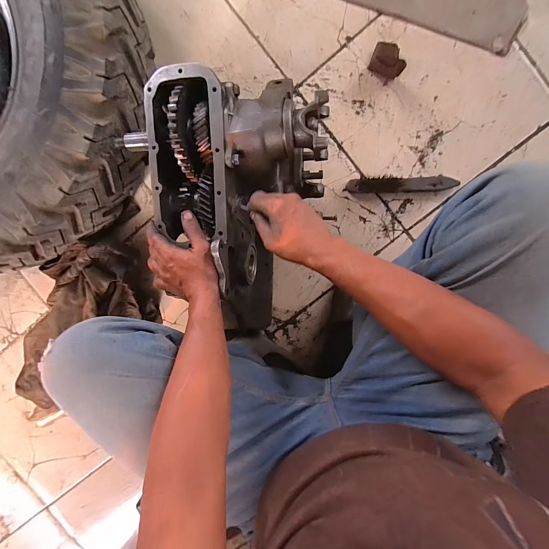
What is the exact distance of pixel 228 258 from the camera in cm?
44.2

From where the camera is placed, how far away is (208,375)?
338 mm

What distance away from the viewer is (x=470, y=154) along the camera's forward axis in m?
0.617

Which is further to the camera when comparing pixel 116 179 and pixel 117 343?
pixel 116 179

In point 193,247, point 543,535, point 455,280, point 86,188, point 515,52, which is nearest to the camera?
point 543,535

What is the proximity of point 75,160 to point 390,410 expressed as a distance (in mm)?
631

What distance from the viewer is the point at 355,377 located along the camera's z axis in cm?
40.7

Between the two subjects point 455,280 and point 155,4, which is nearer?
point 455,280

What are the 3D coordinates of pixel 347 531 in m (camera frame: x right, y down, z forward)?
(0.061, 0.216, 0.237)

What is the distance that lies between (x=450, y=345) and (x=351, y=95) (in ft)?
1.862

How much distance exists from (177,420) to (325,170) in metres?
0.562

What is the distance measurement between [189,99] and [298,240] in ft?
0.896

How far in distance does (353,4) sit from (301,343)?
0.758 metres

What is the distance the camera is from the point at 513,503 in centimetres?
18.7

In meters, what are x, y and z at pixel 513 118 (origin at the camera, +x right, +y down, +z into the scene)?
(0.507, -0.331, 0.600)

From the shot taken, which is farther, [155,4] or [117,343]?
[155,4]

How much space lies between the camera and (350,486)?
24.7 cm

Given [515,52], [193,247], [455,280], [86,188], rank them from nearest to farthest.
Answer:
[455,280] → [193,247] → [86,188] → [515,52]

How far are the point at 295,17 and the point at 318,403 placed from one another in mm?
773

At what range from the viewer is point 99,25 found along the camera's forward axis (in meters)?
0.455

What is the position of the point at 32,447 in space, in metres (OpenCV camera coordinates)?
(-0.656, 0.468, 0.765)

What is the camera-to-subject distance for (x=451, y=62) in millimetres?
598

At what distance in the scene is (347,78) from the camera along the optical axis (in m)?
0.614
